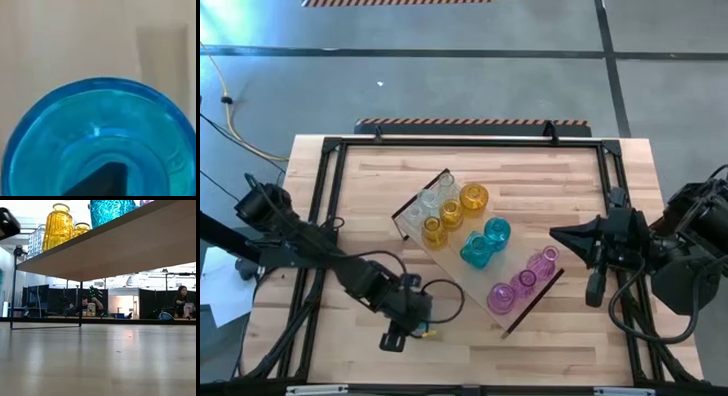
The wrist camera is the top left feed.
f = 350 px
Please give distance of the spot at pixel x=95, y=21 from the spot at pixel x=149, y=83. Answer in cm. Round it.

5

what depth is the spot at pixel x=136, y=13 at
Answer in cm. Round it.

19

Estimate depth: the spot at pixel x=36, y=40. Answer in cm. Round it.

19

Checking: how far is the spot at pixel x=152, y=79 from my camera right now? Answer in cm. Round it.

19

Estimate the camera's range to the spot at pixel x=30, y=7. Answer in cm. Round it.

19

Camera-to-spot at pixel x=149, y=83 range? Answer in cm. Round it.

19

